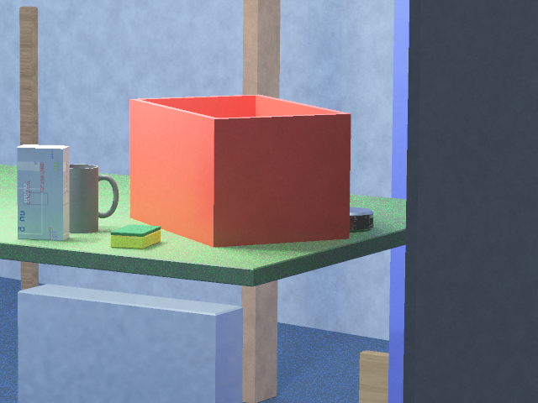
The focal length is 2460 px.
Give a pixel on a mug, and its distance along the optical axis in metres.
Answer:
[87, 198], 4.341 metres

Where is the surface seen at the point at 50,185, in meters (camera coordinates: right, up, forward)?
(-0.378, 0.028, 4.249)

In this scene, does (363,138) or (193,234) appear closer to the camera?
(193,234)

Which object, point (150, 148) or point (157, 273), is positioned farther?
point (150, 148)

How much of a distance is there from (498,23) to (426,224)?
1.270 feet

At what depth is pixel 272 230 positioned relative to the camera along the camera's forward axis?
4.244 meters

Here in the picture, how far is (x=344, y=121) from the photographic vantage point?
427.6cm

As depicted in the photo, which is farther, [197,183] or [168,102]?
[168,102]

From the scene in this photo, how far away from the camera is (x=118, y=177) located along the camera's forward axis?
201.63 inches

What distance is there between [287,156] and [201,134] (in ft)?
0.505

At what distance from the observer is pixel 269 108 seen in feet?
14.933

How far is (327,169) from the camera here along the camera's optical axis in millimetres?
4274

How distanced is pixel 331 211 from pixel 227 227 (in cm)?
20.0

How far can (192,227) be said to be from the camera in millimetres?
4279

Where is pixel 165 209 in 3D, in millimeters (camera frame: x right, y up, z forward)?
(-185, -14, 4385)

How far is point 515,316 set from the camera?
4.149 m

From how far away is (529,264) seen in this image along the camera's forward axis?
13.715 ft

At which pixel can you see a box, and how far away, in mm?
(43,192), 4253 mm

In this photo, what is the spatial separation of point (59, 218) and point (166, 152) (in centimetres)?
24.3
